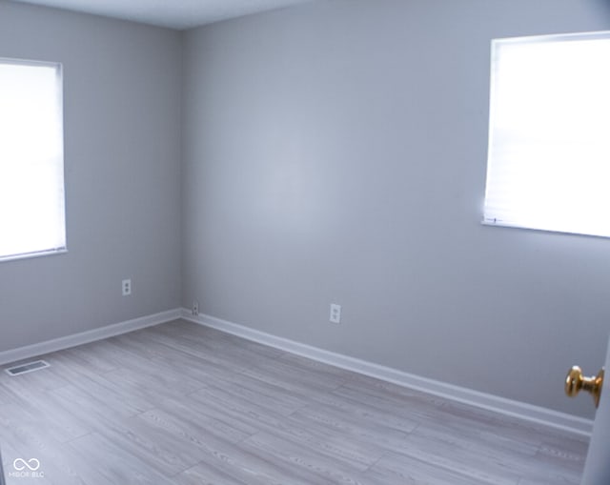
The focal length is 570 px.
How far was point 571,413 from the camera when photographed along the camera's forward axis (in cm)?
305

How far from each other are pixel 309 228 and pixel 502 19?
1.79 meters

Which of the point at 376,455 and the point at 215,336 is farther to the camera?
the point at 215,336

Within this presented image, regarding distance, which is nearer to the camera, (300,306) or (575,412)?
(575,412)

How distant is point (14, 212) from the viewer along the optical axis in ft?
12.6

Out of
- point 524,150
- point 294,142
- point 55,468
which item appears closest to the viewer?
point 55,468

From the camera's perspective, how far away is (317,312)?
4039mm

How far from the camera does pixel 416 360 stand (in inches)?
141

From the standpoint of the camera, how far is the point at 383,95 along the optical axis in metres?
3.55

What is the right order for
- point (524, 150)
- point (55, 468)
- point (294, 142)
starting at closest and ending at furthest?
point (55, 468) < point (524, 150) < point (294, 142)

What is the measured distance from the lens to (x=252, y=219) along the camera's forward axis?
14.4ft

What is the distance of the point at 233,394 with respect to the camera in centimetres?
347

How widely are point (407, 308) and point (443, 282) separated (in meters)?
0.31

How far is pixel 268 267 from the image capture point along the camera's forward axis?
14.1 ft

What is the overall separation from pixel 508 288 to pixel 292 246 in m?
1.58

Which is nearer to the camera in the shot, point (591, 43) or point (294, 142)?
point (591, 43)

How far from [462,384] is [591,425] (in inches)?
28.1

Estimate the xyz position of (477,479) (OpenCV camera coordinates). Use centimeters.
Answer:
(80, 110, 262)

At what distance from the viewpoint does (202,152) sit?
184 inches

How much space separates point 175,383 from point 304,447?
43.7 inches

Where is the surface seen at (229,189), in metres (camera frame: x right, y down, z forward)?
(-0.60, -0.42, 4.50)

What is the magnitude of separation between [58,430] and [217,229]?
6.77 feet

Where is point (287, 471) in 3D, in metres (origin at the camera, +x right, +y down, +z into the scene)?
(-0.08, 1.06, 2.64)
